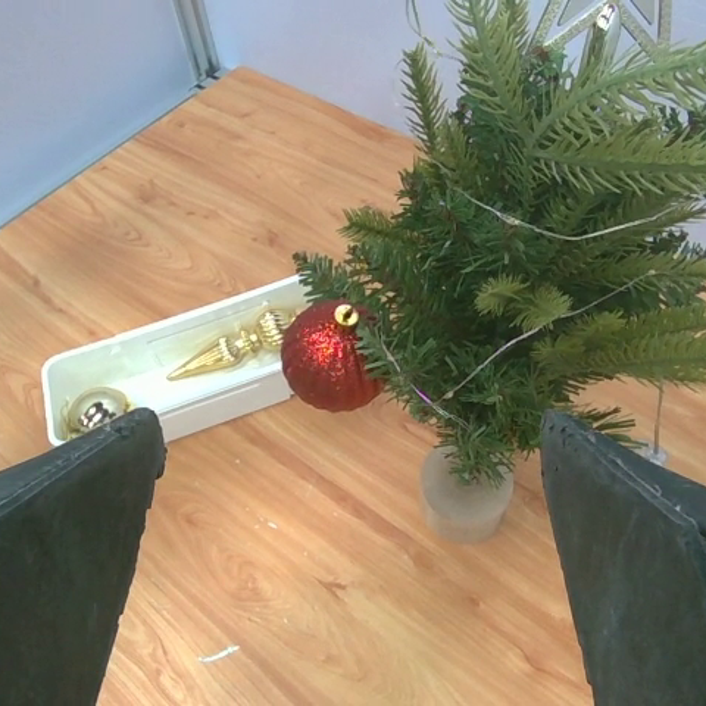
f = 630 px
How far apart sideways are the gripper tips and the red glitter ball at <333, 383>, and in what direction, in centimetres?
1.3cm left.

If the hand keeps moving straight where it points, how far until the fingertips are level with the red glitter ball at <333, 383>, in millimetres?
Estimated 101mm.

